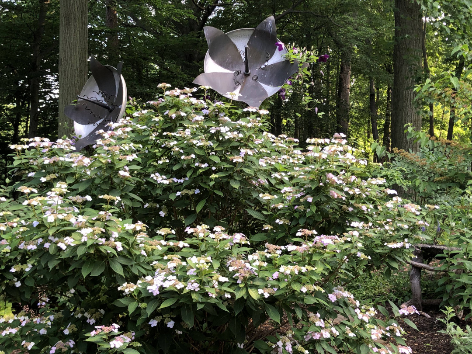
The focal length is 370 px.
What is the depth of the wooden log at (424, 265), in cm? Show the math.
Endpoints: (408, 262), (441, 270)
Real span ≈ 33.4 cm
Apparent span = √((441 - 408)² + (270 - 262)²) = 34 px
Depth = focal length × real span / apparent span = 370 × 33.4 / 34 = 363.5 cm
